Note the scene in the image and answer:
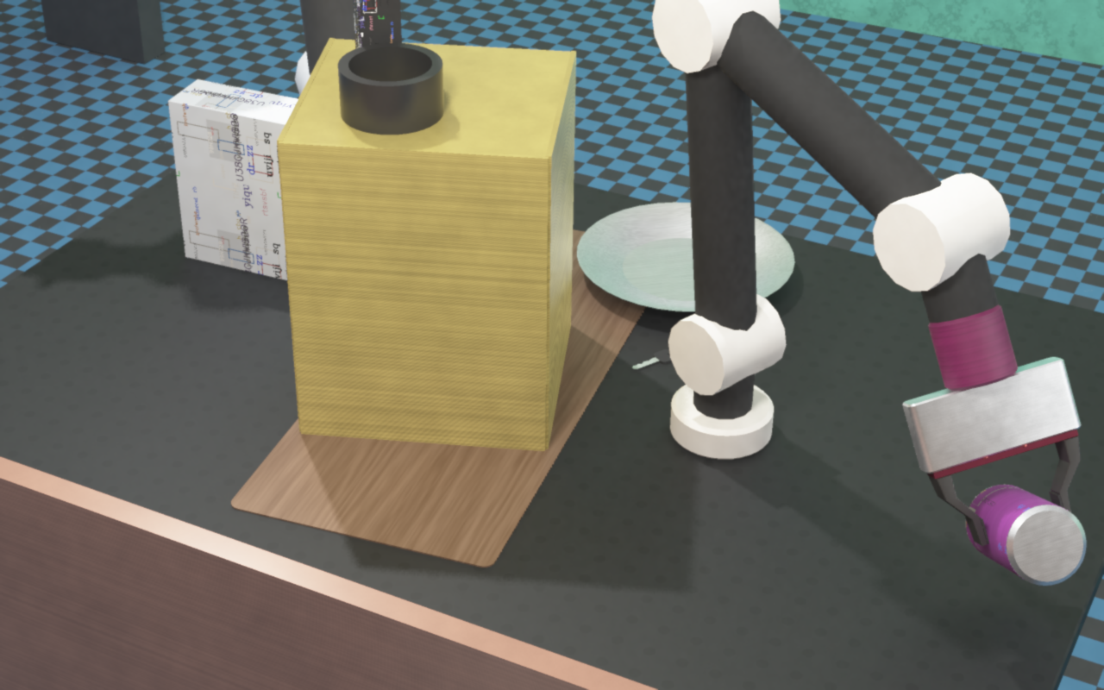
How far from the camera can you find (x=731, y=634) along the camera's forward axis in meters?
1.587

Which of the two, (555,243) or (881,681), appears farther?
(555,243)

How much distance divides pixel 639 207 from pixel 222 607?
99.9 cm

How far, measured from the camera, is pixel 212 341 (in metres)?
1.967

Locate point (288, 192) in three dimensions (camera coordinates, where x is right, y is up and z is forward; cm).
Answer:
(-23.8, 13.8, 167.8)

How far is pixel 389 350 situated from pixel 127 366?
33.0 cm

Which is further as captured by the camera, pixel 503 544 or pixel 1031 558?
pixel 503 544

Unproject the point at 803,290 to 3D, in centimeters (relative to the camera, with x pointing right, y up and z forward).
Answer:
(28.0, 6.1, 206.7)

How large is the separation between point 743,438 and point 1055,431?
0.338 m

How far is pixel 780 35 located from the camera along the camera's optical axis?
1.598 meters

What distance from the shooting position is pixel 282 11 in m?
4.852

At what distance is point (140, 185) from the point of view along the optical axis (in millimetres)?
4037

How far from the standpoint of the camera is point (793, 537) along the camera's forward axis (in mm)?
1698

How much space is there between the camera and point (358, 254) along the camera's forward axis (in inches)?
67.16

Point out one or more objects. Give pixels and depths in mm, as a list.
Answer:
- can (1029, 535): 1497 mm

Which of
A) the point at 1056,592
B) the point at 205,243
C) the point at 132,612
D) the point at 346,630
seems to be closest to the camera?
the point at 346,630

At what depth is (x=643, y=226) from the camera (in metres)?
2.158

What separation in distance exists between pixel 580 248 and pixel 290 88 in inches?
98.79
